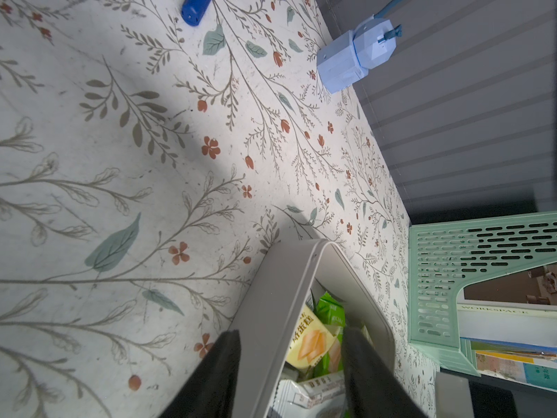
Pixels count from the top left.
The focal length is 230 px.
**If grasping right here misses the green packet located at (328, 311), was the gripper too far to the left or right in the camera view?**
Left.

**Seen from the camera, to align the gripper with the green packet located at (328, 311), should I move the green packet located at (328, 311) left or right?**
Left.

